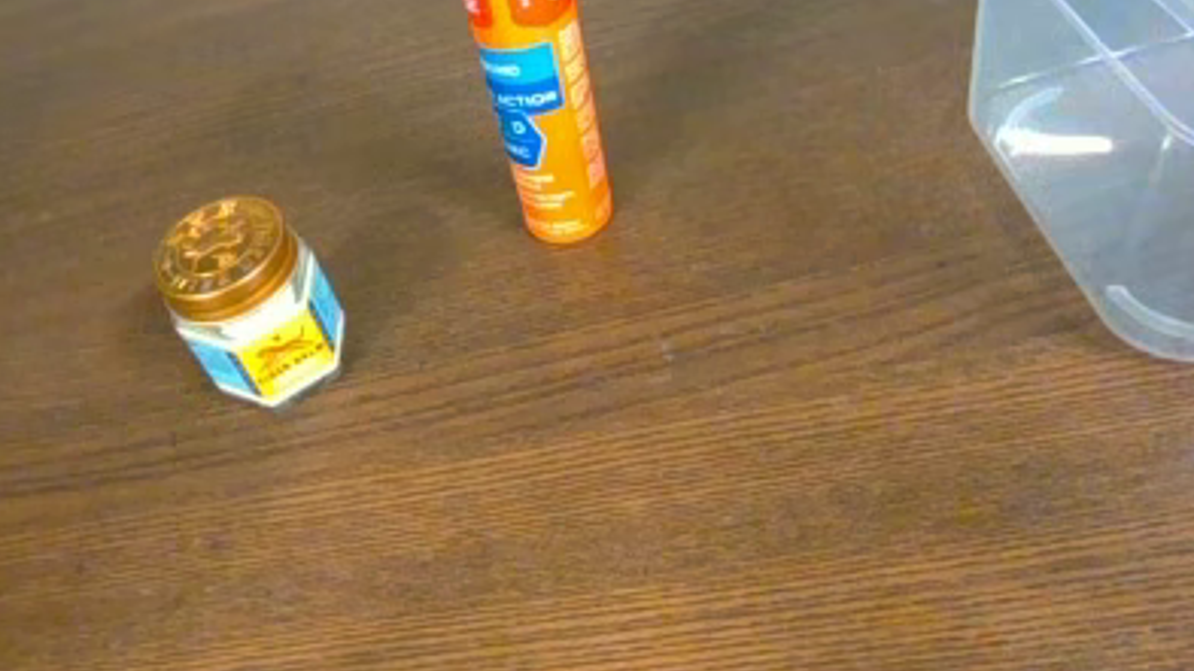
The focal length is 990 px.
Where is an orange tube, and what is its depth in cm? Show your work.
Position in the image: (518, 59)
Edges: (481, 50), (579, 27)
Size in the image = √((579 - 481)² + (50 - 27)²) = 101 px
Actual size ≈ 2.6 cm
Distance from the camera = focal length × actual size / size in the image = 990 × 2.6 / 101 = 25.5 cm
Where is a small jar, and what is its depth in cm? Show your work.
Position in the image: (241, 277)
Edges: (199, 212), (303, 393)
Size in the image = √((303 - 199)² + (393 - 212)²) = 209 px
Actual size ≈ 5.9 cm
Distance from the camera = focal length × actual size / size in the image = 990 × 5.9 / 209 = 27.9 cm
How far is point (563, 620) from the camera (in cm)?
22.9
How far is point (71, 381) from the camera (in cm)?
32.7
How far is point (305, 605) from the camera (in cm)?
25.0
